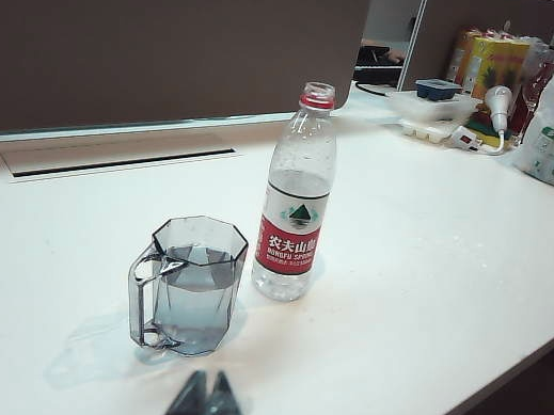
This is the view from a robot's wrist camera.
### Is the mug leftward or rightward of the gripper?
left

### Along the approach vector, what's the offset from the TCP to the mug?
24.4cm

